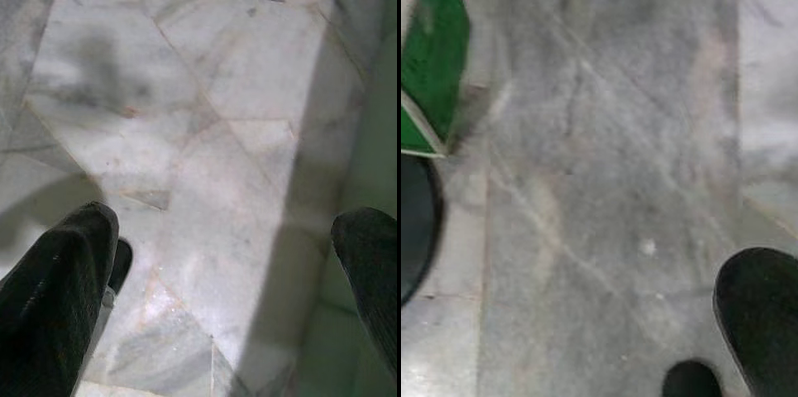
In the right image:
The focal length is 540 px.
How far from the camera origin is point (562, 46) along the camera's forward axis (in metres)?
0.76

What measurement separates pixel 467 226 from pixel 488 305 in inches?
4.34

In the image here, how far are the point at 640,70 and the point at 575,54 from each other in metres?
0.09

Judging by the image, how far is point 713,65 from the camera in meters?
0.75

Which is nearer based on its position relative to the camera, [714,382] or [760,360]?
[760,360]

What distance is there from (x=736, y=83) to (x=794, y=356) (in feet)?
2.29

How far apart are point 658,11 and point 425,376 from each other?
1.915ft

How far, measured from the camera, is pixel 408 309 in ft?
2.26

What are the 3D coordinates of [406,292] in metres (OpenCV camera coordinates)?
(-0.257, 0.125, 0.681)

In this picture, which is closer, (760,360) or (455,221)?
(760,360)

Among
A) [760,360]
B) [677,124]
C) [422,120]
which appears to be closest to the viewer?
[760,360]

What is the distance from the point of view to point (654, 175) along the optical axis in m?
0.72

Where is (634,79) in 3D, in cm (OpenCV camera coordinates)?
(4.3, -15.8, 74.6)

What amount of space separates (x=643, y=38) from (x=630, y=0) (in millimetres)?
59

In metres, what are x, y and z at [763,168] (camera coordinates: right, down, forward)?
(0.203, -0.036, 0.723)

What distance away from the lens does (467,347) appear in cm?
67.7

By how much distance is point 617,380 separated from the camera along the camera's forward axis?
66.8cm

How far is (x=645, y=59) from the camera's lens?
75.2 centimetres

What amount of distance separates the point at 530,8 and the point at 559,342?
465 millimetres

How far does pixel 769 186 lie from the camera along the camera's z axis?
0.72 m

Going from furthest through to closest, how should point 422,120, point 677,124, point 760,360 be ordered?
point 677,124
point 422,120
point 760,360

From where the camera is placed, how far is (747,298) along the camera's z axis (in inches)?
3.91

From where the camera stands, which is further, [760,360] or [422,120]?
[422,120]
